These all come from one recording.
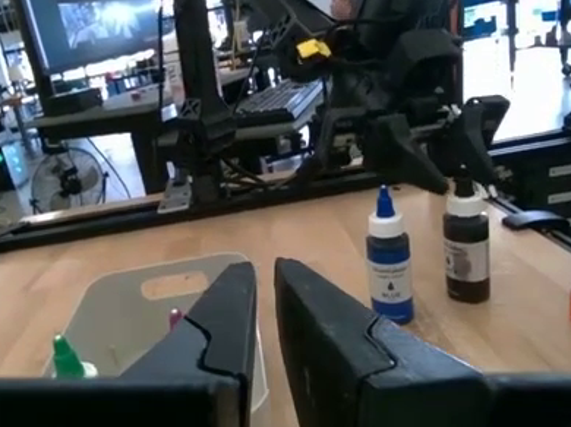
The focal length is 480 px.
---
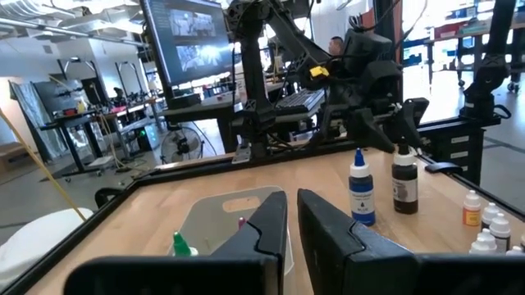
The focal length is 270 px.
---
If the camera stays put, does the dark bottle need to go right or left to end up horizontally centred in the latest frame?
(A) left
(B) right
A
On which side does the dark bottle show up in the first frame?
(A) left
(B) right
B
